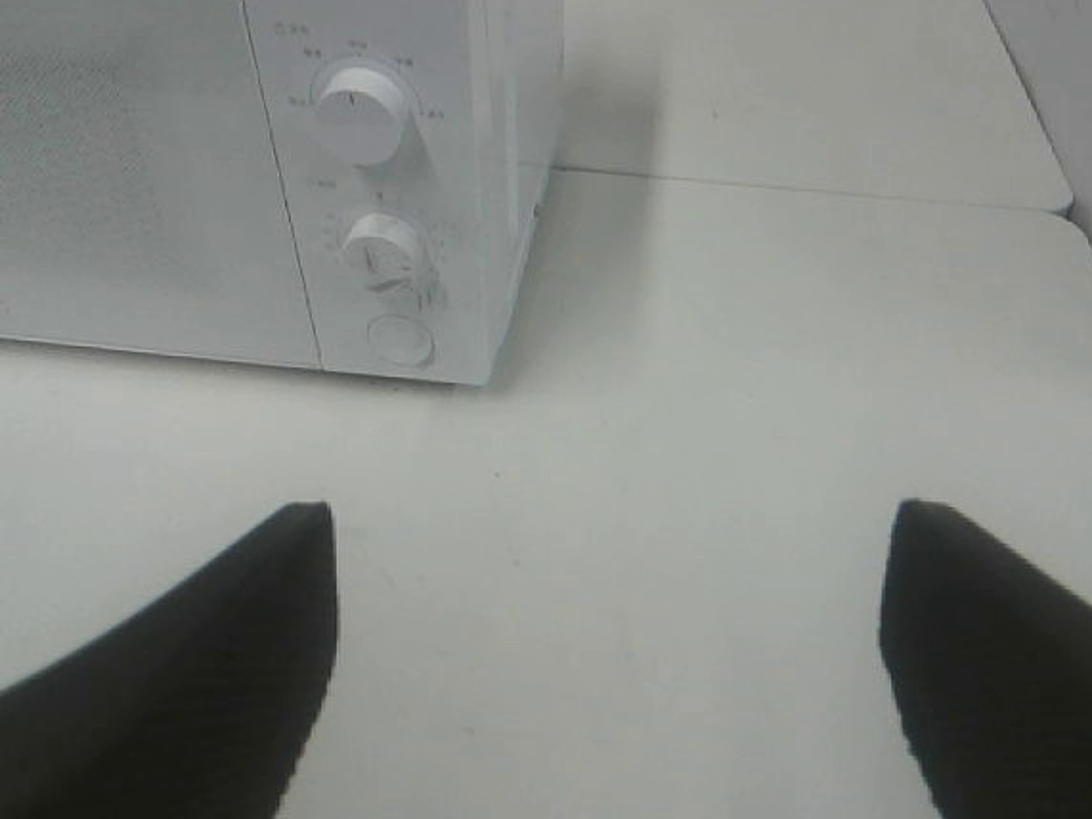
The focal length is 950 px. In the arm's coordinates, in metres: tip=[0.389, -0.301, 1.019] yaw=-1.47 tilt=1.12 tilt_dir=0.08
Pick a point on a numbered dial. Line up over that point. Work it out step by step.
Numbered dial: at (364, 102)
Where the gripper would land: below the picture
Gap right in the picture ≈ -0.092 m
Gap up in the picture ≈ 0.277 m
Picture right, in the arm's axes = (cos(yaw), sin(yaw)) = (cos(-1.47), sin(-1.47)) = (0.101, -0.995)
Picture up, in the arm's axes = (-sin(yaw), cos(yaw)) = (0.995, 0.101)
Move = gap right × picture right + gap up × picture up = -0.092 × (0.101, -0.995) + 0.277 × (0.995, 0.101) = (0.266, 0.120) m
New position = tip + move = (0.389, -0.301) + (0.266, 0.120) = (0.655, -0.181) m
Length of the move = √(0.266² + 0.120²) = 0.292 m
Lined up before the move (within 0.02 m)? 0.292 ≥ 0.02, so no
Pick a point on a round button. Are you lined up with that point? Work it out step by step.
Round button: at (402, 341)
Where the gripper would land: below the picture
Gap right in the picture ≈ -0.092 m
Gap up in the picture ≈ 0.282 m
Picture right, in the arm's axes = (cos(yaw), sin(yaw)) = (cos(-1.47), sin(-1.47)) = (0.101, -0.995)
Picture up, in the arm's axes = (-sin(yaw), cos(yaw)) = (0.995, 0.101)
Move = gap right × picture right + gap up × picture up = -0.092 × (0.101, -0.995) + 0.282 × (0.995, 0.101) = (0.271, 0.120) m
New position = tip + move = (0.389, -0.301) + (0.271, 0.120) = (0.660, -0.181) m
Length of the move = √(0.271² + 0.120²) = 0.296 m
Lined up (within 0.02 m)? 0.296 ≥ 0.02, so no
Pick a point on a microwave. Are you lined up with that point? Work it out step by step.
Microwave: at (282, 110)
Where the gripper would land: below the picture
Gap right in the picture ≈ -0.132 m
Gap up in the picture ≈ 0.296 m
Picture right, in the arm's axes = (cos(yaw), sin(yaw)) = (cos(-1.47), sin(-1.47)) = (0.101, -0.995)
Picture up, in the arm's axes = (-sin(yaw), cos(yaw)) = (0.995, 0.101)
Move = gap right × picture right + gap up × picture up = -0.132 × (0.101, -0.995) + 0.296 × (0.995, 0.101) = (0.281, 0.161) m
New position = tip + move = (0.389, -0.301) + (0.281, 0.161) = (0.670, -0.140) m
Length of the move = √(0.281² + 0.161²) = 0.324 m
Lined up (within 0.02 m)? 0.324 ≥ 0.02, so no
